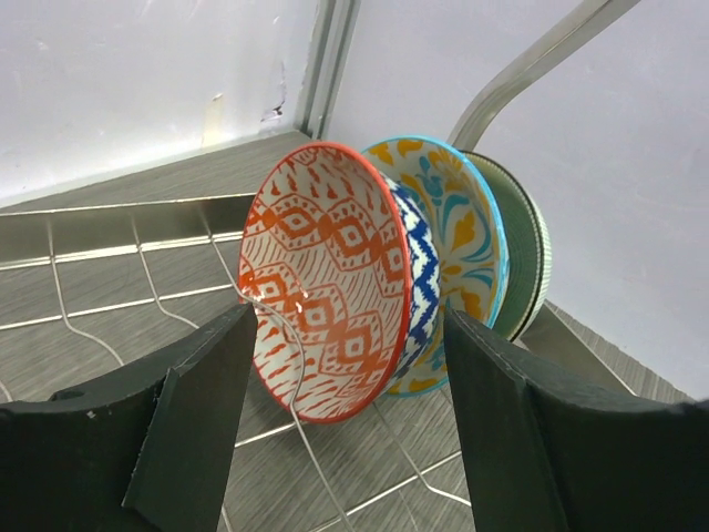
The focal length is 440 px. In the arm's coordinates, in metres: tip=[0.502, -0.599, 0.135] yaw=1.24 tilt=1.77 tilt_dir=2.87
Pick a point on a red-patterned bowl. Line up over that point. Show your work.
Red-patterned bowl: at (324, 257)
Going straight down, the gripper lands at: (311, 410)
Offset right in the picture ≈ -0.004 m
Offset up in the picture ≈ 0.078 m
Picture right, in the arm's axes = (cos(yaw), sin(yaw)) = (cos(1.24), sin(1.24)) = (0.325, 0.946)
Picture up, in the arm's axes = (-sin(yaw), cos(yaw)) = (-0.946, 0.325)
Move = offset right × picture right + offset up × picture up = -0.004 × (0.325, 0.946) + 0.078 × (-0.946, 0.325) = (-0.075, 0.022) m
Target = tip + move = (0.502, -0.599) + (-0.075, 0.022) = (0.427, -0.577) m
Length of the move = √((-0.075)² + 0.022²) = 0.078 m
Lined up already (within 0.02 m)? 0.078 ≥ 0.02, so no
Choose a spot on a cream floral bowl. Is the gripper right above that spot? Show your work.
Cream floral bowl: at (451, 193)
Going straight down, the gripper lands at: (311, 410)
Offset right in the picture ≈ 0.049 m
Offset up in the picture ≈ 0.086 m
Picture right, in the arm's axes = (cos(yaw), sin(yaw)) = (cos(1.24), sin(1.24)) = (0.325, 0.946)
Picture up, in the arm's axes = (-sin(yaw), cos(yaw)) = (-0.946, 0.325)
Move = offset right × picture right + offset up × picture up = 0.049 × (0.325, 0.946) + 0.086 × (-0.946, 0.325) = (-0.065, 0.074) m
Target = tip + move = (0.502, -0.599) + (-0.065, 0.074) = (0.437, -0.525) m
Length of the move = √((-0.065)² + 0.074²) = 0.098 m
Lined up (within 0.02 m)? 0.098 ≥ 0.02, so no
